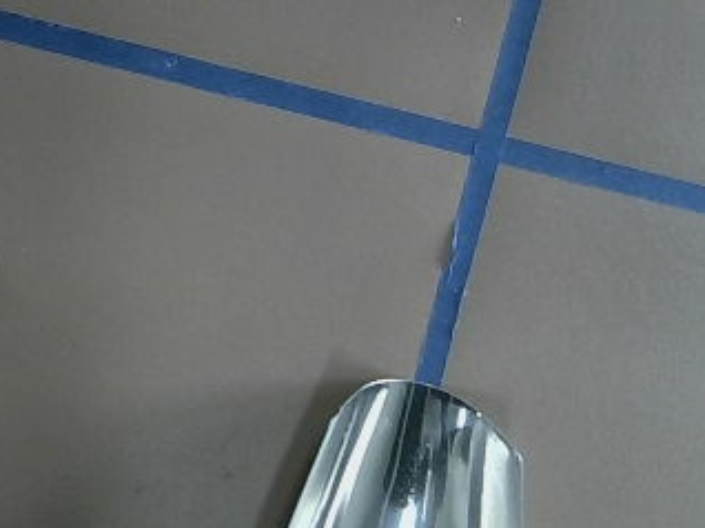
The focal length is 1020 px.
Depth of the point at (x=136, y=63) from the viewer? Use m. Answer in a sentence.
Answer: The depth is 0.35 m.
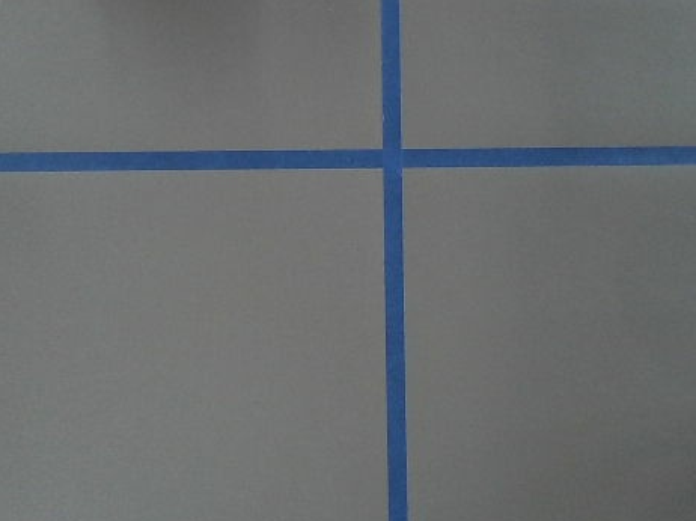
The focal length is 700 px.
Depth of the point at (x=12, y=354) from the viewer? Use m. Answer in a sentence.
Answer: The depth is 0.36 m.
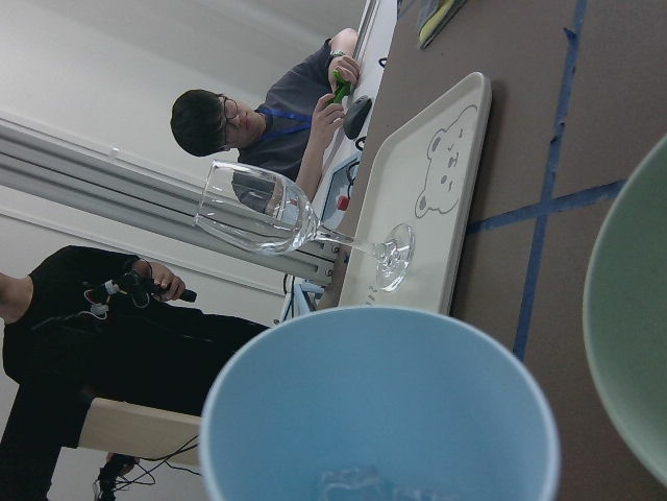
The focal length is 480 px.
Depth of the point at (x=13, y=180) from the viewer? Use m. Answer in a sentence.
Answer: The depth is 0.55 m.
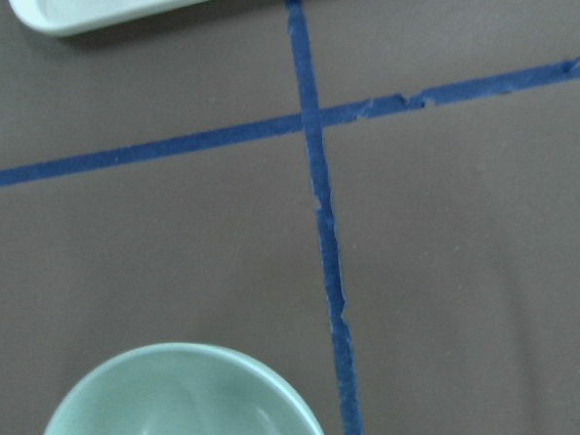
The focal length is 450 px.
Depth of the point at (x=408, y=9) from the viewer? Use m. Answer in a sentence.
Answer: The depth is 0.24 m.
